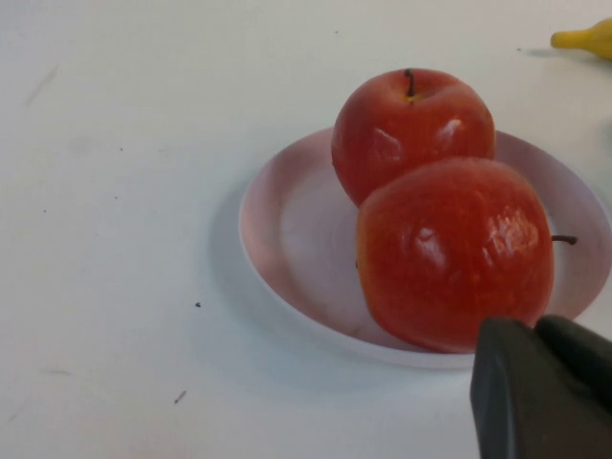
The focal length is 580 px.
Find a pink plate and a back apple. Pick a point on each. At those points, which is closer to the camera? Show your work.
Pink plate: at (298, 215), depth ≈ 32.5 cm
Back apple: at (411, 119), depth ≈ 26.3 cm
Comparison: 26.3 < 32.5
Closer to the camera: back apple
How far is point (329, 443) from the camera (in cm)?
22.8
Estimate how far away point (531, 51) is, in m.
0.473
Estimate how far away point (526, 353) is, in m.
0.094
